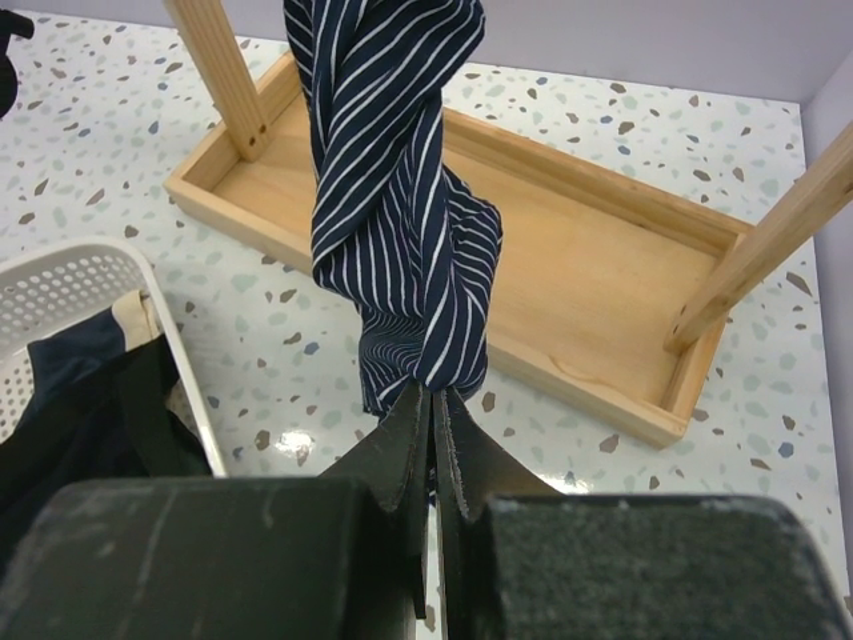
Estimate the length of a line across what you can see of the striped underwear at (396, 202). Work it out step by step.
Real span ≈ 5.9 cm
Endpoints: (315, 209), (474, 196)
Span in pixels = √((474 - 315)² + (209 - 196)²) = 160 px
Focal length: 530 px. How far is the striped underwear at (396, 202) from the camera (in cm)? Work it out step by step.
Distance from the camera = focal length · real span / span in pixels = 530 · 5.9 / 160 = 19.5 cm
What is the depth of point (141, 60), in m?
0.71
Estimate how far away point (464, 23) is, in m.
0.19
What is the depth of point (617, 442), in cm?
47.9
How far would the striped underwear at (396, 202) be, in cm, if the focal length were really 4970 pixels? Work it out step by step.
Distance from the camera = focal length · real span / span in pixels = 4970 · 5.9 / 160 = 183.3 cm
